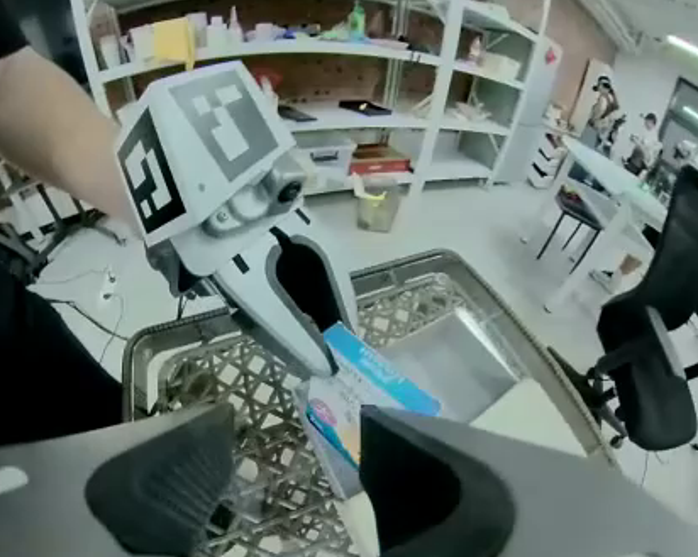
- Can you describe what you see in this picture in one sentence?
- A person's arm and a hand-held gripper with black-and-white markers reach toward a blue and white package in a basket, with my own gripper's jaws in front and shelves, a table, a black office chair and people in the room behind.
- If you stretched a string from the package seen at (368, 381) straight to pixel (60, 224), how long would it be? Report lengths in centimetres.
- Approx. 245.5cm.
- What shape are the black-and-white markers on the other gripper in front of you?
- The markers are square.
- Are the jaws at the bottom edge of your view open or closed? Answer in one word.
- Open
